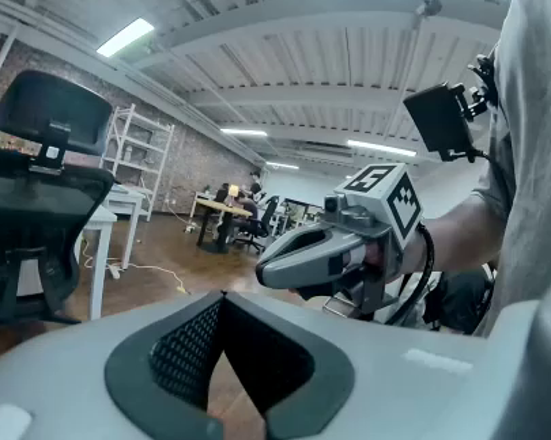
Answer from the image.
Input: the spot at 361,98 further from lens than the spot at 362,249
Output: yes
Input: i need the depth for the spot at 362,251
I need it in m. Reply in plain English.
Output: Approximately 0.21 m.
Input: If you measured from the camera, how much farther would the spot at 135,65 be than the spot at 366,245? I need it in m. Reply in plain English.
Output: Just about 1.99 m.
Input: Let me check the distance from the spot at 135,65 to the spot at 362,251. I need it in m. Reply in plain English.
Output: Best guess: 3.88 m.
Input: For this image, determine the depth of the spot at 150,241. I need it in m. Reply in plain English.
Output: Roughly 2.57 m from the viewpoint.
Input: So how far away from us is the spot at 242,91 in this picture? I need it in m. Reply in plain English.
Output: Maybe 3.30 m.
